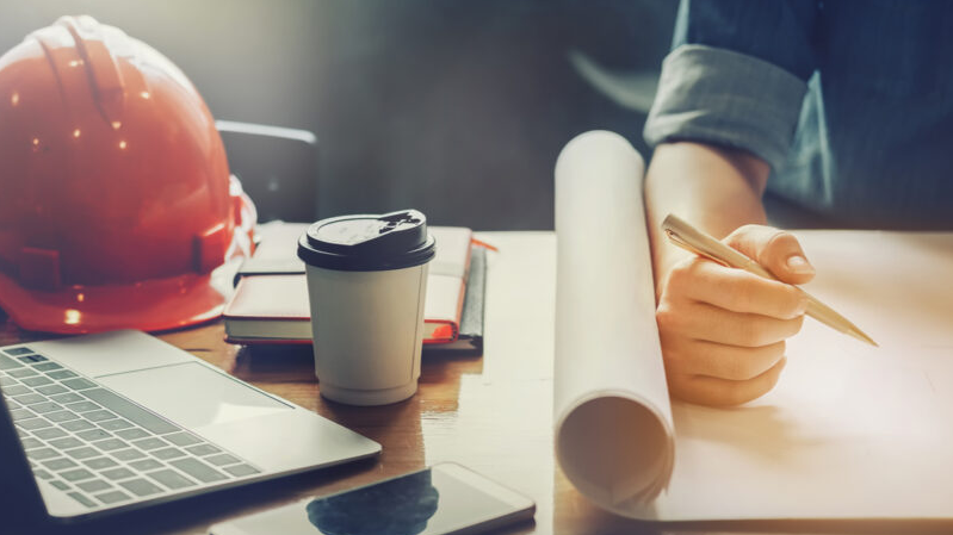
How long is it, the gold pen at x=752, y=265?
about 136 millimeters
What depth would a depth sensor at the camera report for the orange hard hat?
about 1049 millimeters
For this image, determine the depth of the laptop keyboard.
about 852 millimeters
